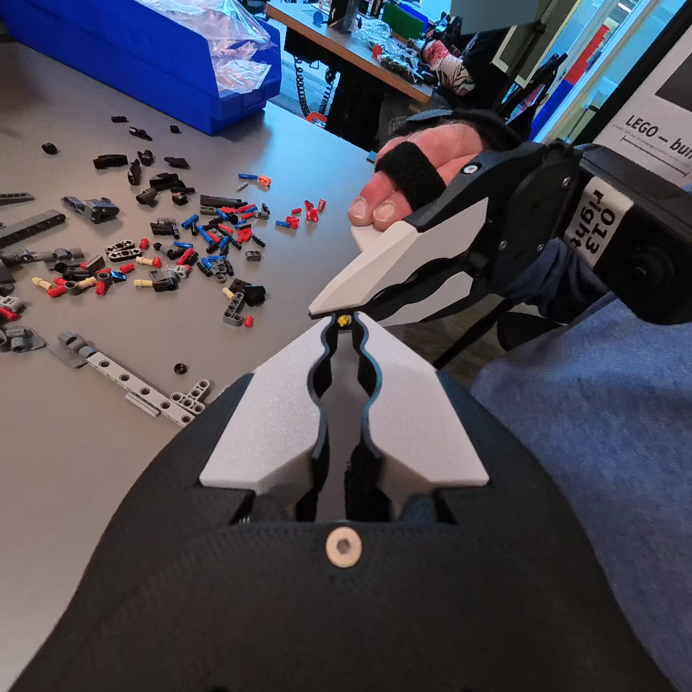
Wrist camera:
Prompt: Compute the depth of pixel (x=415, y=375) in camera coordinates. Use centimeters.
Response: 9.3 cm

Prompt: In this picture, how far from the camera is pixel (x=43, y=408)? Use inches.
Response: 6.7 in

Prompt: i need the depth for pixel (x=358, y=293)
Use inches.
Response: 5.7 in

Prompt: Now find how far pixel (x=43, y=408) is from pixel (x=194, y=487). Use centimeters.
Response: 18.0 cm

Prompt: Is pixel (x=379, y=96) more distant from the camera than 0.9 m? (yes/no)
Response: yes

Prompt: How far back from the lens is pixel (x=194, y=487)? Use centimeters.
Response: 6.2 cm

